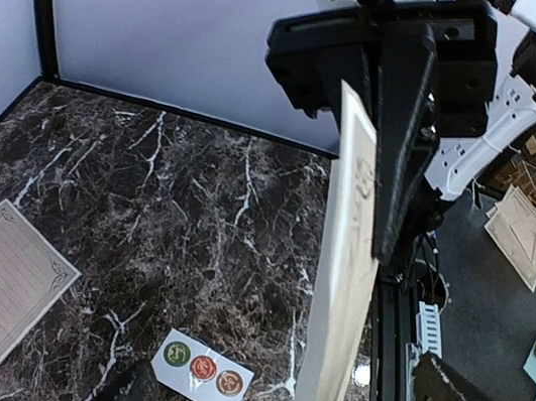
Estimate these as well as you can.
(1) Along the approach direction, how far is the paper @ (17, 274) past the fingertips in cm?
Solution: Around 21.8 cm
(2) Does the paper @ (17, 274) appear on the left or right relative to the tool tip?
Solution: Left
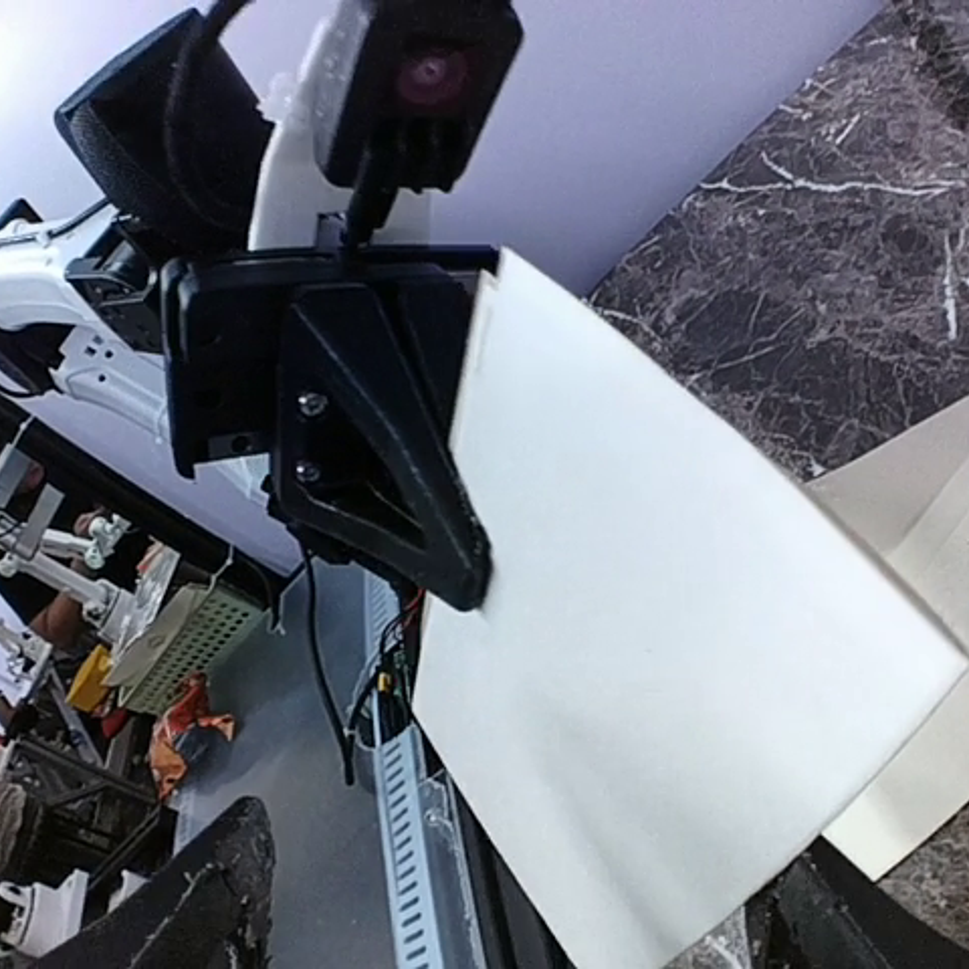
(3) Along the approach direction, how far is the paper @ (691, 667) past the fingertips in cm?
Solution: Around 0.6 cm
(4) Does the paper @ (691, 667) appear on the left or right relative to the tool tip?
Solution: Right
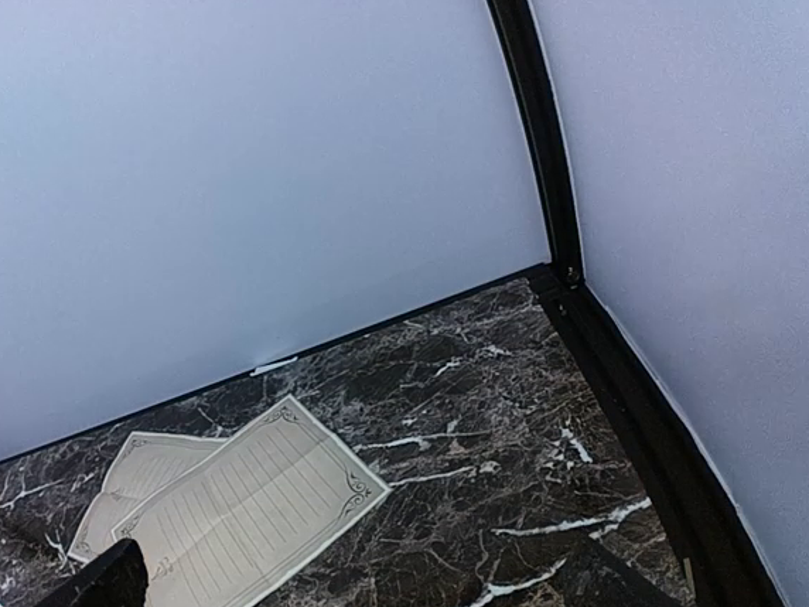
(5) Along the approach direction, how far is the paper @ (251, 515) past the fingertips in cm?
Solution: Around 23.5 cm
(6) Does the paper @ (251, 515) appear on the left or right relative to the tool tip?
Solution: Left
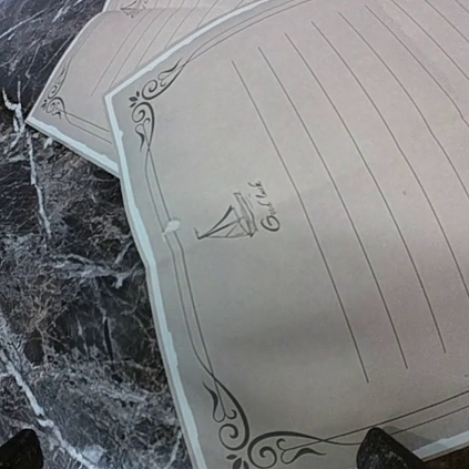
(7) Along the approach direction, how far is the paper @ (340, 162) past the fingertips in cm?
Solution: Around 5.8 cm
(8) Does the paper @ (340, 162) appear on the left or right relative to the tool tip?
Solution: Right
